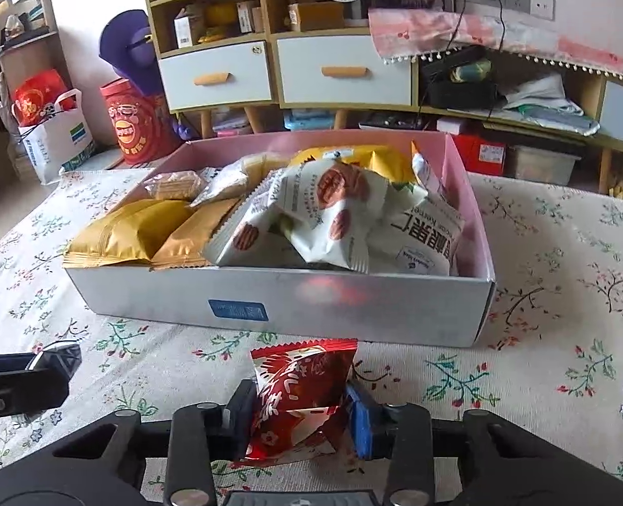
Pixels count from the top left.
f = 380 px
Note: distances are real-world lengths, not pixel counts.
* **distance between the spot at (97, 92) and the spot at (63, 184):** 52.1 inches
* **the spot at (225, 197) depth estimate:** 9.6 inches
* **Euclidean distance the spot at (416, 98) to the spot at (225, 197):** 34.1 inches
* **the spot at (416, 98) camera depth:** 37.0 inches
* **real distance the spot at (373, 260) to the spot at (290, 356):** 2.7 inches
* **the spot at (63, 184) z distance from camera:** 17.5 inches
